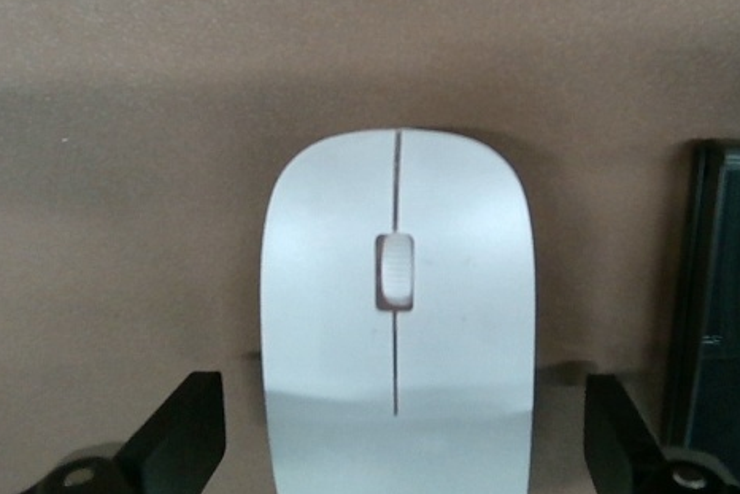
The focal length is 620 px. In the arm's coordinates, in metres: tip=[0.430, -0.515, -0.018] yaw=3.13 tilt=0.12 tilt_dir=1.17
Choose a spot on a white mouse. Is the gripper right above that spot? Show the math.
White mouse: at (397, 328)
Spot straight below the gripper: (404, 409)
Error right in the image ~ 0.004 m
Error up in the image ~ 0.040 m
Image right, in the arm's axes = (cos(yaw), sin(yaw)) = (cos(3.13), sin(3.13)) = (-1.000, 0.012)
Image up, in the arm's axes = (-sin(yaw), cos(yaw)) = (-0.012, -1.000)
Move = error right * image right + error up * image up = 0.004 * (-1.000, 0.012) + 0.040 * (-0.012, -1.000) = (-0.004, -0.040) m
Target = tip + move = (0.430, -0.515) + (-0.004, -0.040) = (0.426, -0.555) m
Length of the move = sqrt((-0.004)**2 + (-0.040)**2) = 0.040 m
Lined up (within 0.02 m)? 0.040 >= 0.02, so no
